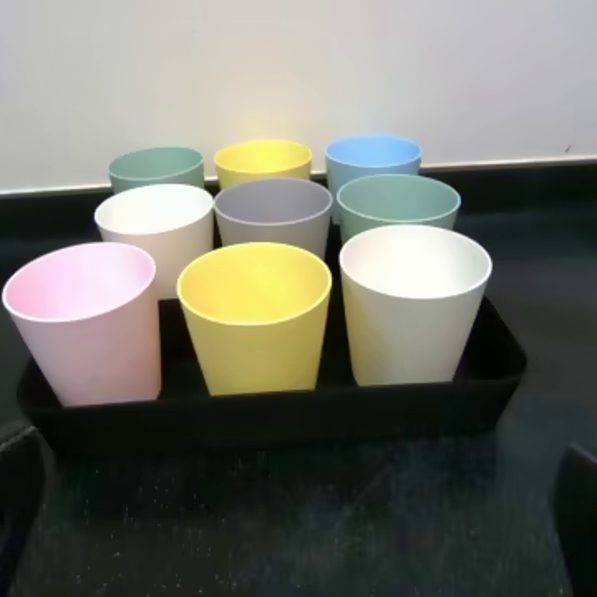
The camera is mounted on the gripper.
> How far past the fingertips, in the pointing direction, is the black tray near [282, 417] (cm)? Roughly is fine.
about 15 cm
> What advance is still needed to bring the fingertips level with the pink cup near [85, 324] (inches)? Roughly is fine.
about 6 in
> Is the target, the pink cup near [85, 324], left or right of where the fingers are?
left
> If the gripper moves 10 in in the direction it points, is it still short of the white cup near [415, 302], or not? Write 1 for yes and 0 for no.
0
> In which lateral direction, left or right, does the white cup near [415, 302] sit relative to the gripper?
right
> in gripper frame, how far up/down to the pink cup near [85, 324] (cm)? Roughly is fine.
down by 5 cm
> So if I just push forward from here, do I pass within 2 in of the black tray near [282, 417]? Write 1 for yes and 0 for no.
0
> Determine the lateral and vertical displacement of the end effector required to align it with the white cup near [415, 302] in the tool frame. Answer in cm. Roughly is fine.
right by 6 cm, down by 4 cm
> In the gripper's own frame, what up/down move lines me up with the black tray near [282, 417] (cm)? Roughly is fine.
down by 10 cm
